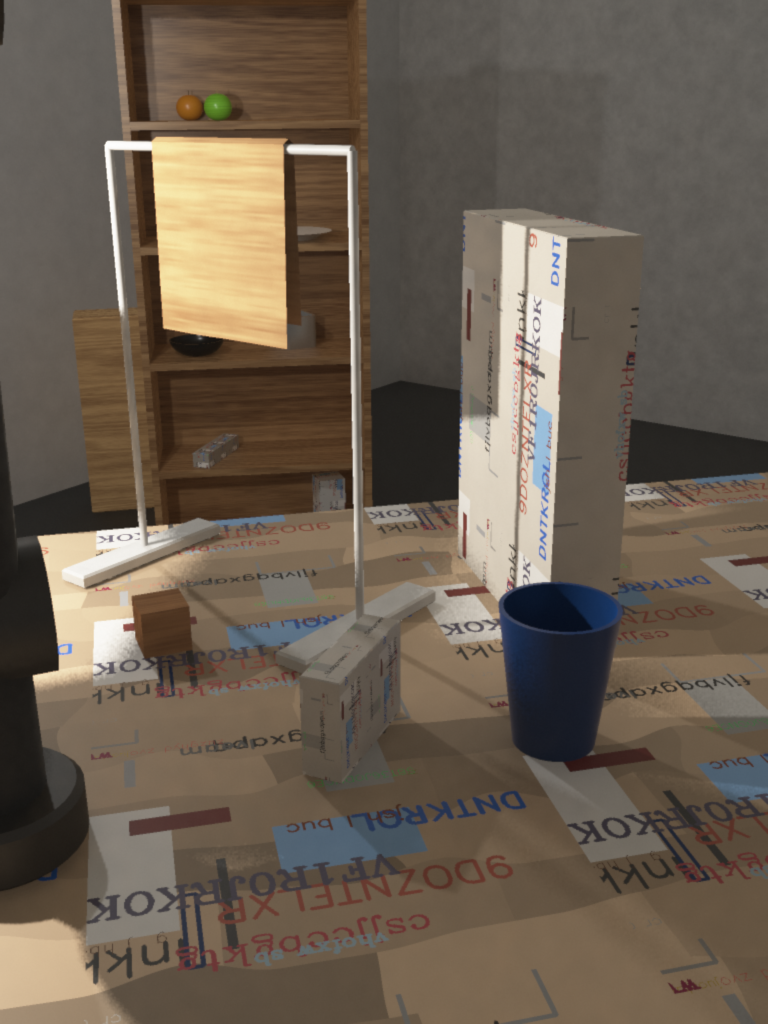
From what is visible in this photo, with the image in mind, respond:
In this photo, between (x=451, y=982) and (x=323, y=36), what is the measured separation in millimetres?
2552

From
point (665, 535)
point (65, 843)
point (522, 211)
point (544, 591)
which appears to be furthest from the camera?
point (665, 535)

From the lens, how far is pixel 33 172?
3192 millimetres

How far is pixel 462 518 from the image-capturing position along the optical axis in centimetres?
98.4

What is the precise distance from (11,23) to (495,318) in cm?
273.5

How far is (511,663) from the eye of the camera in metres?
0.68

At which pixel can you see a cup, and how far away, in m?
[557,665], 0.655 m

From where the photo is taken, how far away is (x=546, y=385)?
0.77 m

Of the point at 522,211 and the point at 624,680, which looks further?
the point at 522,211

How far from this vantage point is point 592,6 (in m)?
3.89

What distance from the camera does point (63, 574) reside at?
953 mm

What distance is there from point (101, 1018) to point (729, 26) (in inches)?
151.56

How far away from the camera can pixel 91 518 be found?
326.2cm

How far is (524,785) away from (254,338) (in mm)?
385

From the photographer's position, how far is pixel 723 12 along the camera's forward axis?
3634 millimetres

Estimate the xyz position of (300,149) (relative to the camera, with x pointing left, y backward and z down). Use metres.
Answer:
(0.058, -0.759, -0.250)

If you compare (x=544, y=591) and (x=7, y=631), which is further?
(x=544, y=591)

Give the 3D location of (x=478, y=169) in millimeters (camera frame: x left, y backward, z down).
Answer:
(-373, -4346, -1353)
